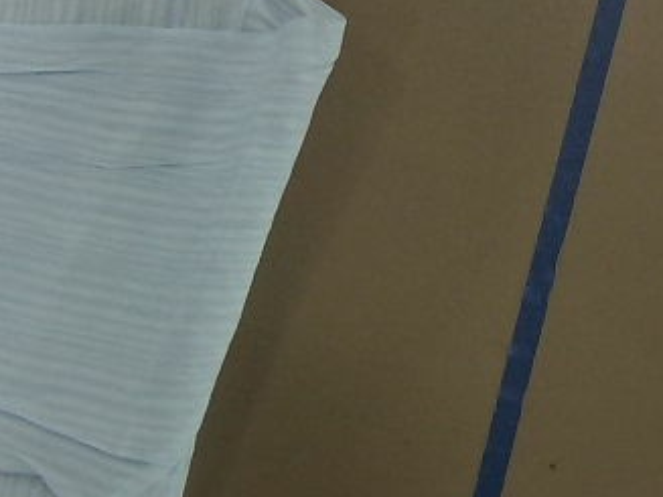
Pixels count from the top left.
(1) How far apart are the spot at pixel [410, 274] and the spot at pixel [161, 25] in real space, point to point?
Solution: ~13.2 centimeters
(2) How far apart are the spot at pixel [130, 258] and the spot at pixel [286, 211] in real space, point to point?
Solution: ~6.0 centimeters
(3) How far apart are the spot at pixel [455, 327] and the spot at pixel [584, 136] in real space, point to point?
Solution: ~8.6 centimeters
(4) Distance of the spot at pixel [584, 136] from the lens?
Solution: ~34.7 centimeters
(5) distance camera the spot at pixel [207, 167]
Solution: ~34.3 centimeters
